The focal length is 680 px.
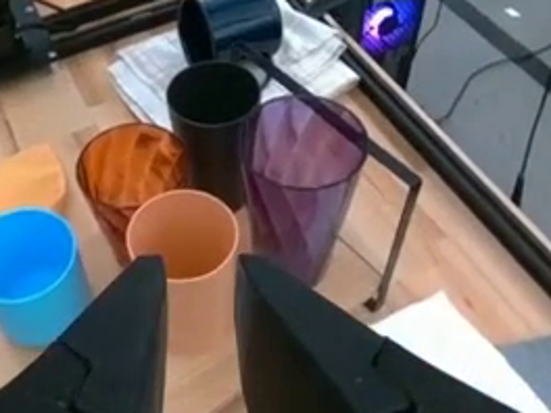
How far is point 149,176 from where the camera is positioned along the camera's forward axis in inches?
21.97

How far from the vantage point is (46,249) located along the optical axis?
542mm

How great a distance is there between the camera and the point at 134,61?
2.627 ft

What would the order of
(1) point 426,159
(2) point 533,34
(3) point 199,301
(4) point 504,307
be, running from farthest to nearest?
(2) point 533,34 → (1) point 426,159 → (4) point 504,307 → (3) point 199,301

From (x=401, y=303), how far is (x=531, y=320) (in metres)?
0.107

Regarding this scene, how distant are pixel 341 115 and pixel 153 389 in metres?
0.445

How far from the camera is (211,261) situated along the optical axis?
1.662 ft

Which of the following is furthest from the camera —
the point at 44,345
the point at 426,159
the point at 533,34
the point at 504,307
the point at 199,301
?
the point at 533,34

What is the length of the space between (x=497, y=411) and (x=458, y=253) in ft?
2.063

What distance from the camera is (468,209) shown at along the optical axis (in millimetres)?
711

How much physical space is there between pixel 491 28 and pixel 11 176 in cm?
186.6

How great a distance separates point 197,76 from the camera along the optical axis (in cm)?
56.7

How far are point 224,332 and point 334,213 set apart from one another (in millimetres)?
134

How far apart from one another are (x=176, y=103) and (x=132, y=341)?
49.9 cm

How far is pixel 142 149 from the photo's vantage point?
54.7 cm

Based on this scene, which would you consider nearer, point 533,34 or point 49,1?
point 49,1

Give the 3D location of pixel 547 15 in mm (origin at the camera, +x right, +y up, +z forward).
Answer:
(827, 598, 2269)

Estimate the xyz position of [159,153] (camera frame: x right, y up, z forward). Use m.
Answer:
(-0.096, 0.044, 0.551)

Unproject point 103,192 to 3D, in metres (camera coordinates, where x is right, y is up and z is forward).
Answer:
(-0.140, 0.011, 0.536)

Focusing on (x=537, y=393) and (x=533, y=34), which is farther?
(x=533, y=34)

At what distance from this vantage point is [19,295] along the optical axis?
55.8cm

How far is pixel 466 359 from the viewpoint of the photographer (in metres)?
0.603

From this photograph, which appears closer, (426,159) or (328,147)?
(328,147)
